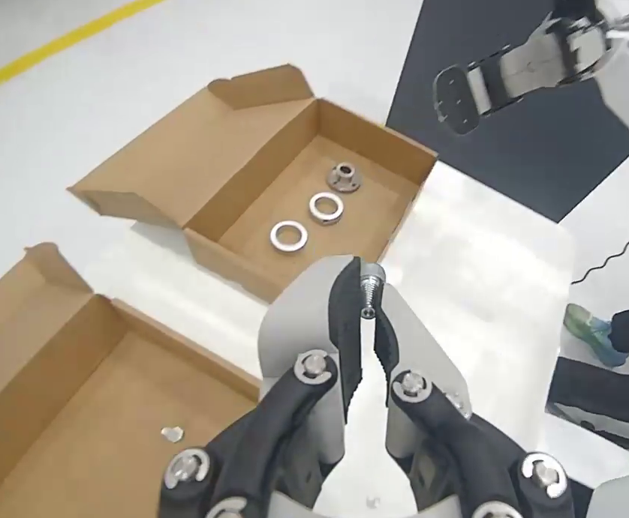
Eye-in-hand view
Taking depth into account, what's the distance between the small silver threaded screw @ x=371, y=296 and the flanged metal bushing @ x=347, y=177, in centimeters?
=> 45.5
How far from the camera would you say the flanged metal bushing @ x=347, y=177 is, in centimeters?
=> 56.2
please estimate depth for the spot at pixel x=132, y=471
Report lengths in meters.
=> 0.358
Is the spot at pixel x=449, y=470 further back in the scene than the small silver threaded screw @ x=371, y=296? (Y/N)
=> N
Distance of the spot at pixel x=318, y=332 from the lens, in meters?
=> 0.100
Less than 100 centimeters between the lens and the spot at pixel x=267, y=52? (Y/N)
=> N
